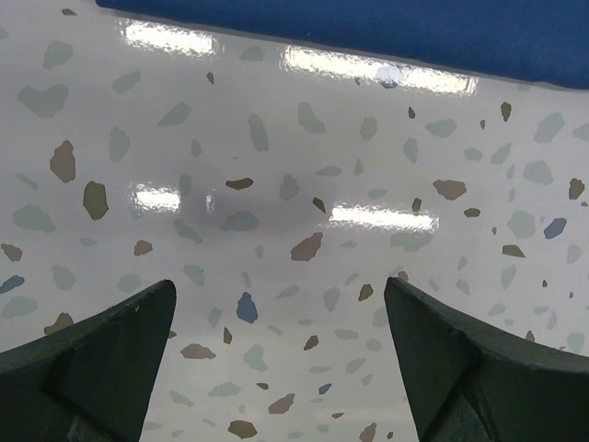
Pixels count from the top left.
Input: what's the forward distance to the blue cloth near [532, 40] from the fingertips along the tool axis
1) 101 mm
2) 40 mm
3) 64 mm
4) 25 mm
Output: 1
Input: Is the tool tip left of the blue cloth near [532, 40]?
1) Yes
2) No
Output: 1
